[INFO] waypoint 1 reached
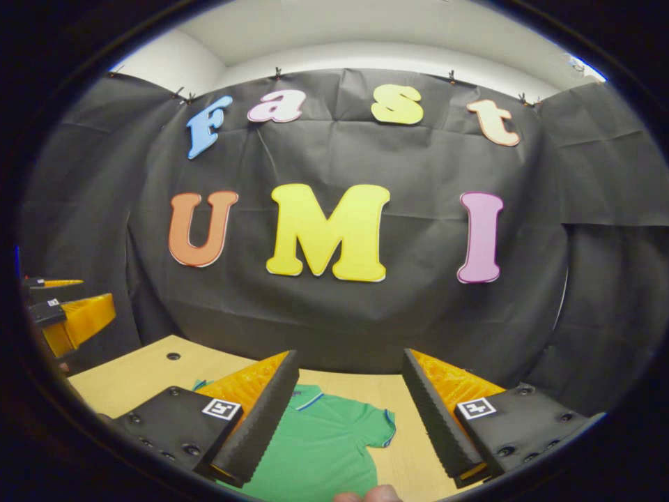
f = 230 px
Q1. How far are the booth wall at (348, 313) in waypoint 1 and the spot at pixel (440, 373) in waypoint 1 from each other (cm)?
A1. 53.4

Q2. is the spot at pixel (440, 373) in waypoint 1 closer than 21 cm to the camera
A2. yep

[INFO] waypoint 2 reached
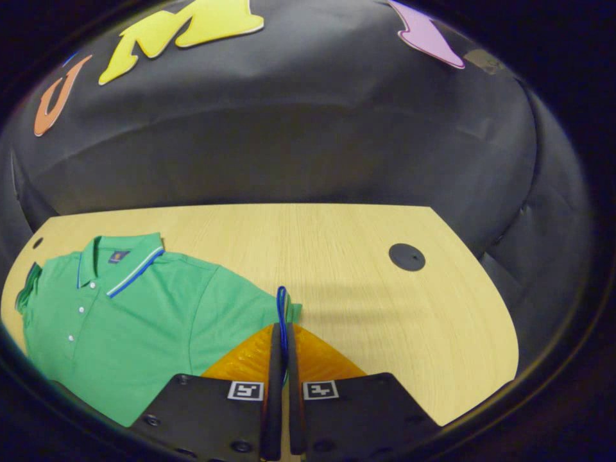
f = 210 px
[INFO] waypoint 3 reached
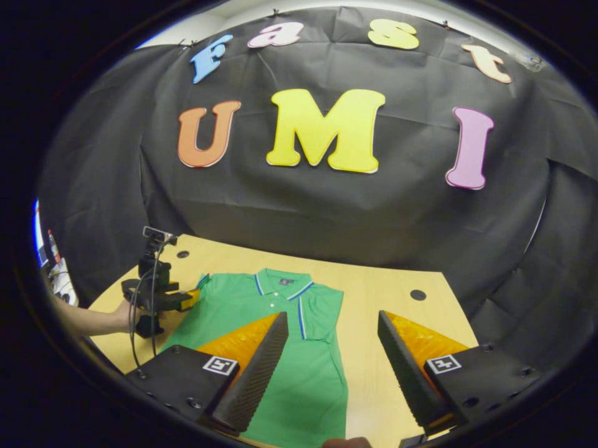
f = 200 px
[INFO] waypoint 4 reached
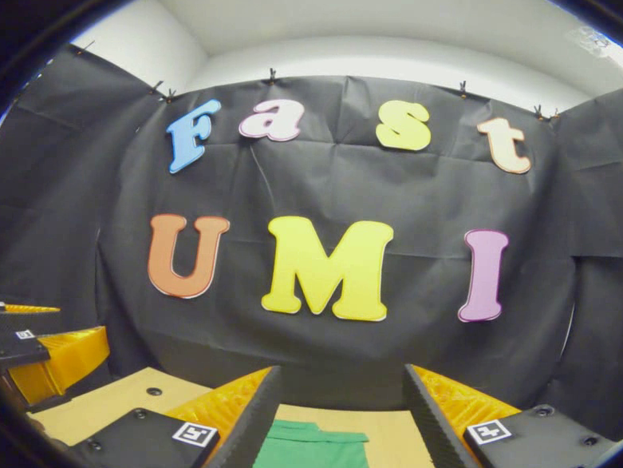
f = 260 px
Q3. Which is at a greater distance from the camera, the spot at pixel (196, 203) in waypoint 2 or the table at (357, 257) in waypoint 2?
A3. spot at pixel (196, 203) in waypoint 2

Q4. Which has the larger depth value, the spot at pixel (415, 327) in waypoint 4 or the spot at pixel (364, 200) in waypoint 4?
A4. spot at pixel (364, 200) in waypoint 4

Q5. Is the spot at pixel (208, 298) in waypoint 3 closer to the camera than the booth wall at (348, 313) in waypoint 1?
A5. yep

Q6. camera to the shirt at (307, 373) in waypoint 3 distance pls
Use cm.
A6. 29.0

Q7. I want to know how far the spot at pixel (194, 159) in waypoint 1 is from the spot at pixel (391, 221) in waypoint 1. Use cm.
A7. 80.8

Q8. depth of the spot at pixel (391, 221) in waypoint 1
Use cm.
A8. 61.7

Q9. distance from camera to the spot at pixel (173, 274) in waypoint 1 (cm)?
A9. 66.4

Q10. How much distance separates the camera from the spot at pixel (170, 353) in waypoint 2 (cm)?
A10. 11.8

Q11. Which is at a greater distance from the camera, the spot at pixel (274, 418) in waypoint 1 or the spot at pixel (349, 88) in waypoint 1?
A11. spot at pixel (349, 88) in waypoint 1

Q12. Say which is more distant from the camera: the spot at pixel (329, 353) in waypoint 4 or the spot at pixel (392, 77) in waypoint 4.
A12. spot at pixel (392, 77) in waypoint 4

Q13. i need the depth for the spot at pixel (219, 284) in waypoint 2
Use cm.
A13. 19.6

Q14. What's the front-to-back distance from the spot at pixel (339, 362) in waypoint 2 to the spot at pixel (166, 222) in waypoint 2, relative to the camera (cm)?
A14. 19.6

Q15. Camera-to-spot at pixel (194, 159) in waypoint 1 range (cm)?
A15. 69.6

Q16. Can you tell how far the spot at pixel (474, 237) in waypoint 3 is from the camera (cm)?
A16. 50.0

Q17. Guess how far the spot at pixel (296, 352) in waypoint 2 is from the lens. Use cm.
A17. 9.7

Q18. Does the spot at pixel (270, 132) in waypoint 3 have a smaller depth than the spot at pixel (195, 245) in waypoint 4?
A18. yep

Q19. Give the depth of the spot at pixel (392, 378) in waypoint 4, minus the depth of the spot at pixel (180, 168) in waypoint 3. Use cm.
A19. -10.6

